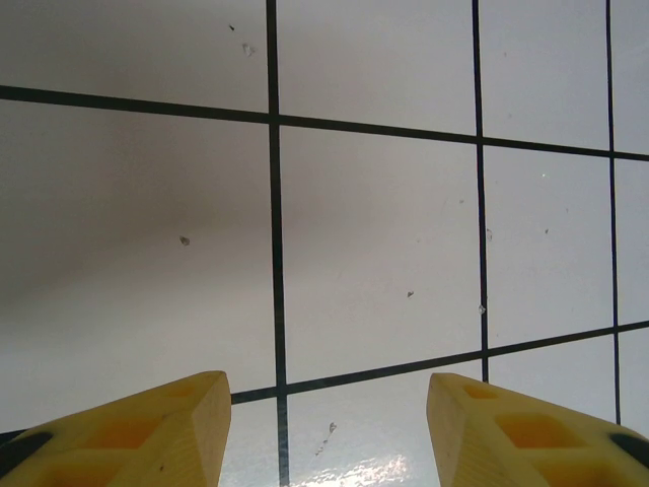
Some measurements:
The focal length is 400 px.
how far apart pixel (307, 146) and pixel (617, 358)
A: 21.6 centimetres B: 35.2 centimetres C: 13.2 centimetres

A: 21.6 centimetres

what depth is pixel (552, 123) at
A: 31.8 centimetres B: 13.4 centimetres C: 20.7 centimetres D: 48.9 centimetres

C: 20.7 centimetres

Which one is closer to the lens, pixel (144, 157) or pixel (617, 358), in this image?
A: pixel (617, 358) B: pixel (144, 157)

B: pixel (144, 157)

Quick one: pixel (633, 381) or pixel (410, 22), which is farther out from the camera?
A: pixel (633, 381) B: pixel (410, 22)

A: pixel (633, 381)

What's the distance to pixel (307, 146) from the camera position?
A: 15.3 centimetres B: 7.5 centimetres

A: 15.3 centimetres

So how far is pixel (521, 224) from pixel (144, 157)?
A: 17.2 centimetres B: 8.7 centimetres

A: 17.2 centimetres

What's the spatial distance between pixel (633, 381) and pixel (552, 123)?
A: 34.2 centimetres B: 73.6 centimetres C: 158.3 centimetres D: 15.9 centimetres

D: 15.9 centimetres

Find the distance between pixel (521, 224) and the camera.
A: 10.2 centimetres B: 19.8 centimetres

B: 19.8 centimetres

